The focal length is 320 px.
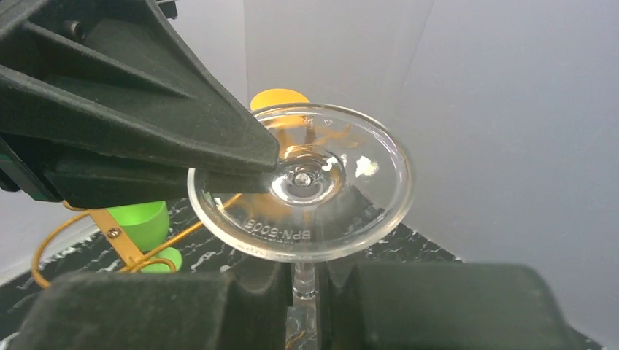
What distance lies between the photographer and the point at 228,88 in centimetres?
80.0

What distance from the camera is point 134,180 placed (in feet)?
0.34

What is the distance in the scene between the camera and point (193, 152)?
0.305ft

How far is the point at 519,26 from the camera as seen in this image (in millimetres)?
428

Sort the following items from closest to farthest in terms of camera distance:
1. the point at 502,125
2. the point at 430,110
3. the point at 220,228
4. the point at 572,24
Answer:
the point at 220,228 < the point at 572,24 < the point at 502,125 < the point at 430,110

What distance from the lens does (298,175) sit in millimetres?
112

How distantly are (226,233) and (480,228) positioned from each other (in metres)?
0.63

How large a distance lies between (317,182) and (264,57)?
72.0 cm

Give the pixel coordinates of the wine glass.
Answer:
(303, 179)

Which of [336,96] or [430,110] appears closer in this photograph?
[430,110]

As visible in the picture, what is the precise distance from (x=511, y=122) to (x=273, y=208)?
51.3 cm

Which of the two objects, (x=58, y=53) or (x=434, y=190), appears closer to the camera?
(x=58, y=53)

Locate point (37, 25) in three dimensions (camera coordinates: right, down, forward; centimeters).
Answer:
(-8.0, -4.5, 9.2)

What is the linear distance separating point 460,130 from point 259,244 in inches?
21.37

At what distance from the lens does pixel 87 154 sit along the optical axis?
0.348ft

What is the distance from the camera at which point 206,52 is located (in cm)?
70.2

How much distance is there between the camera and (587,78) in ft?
1.33

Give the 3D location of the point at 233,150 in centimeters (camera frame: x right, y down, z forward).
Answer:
(-2.3, -0.8, 9.6)
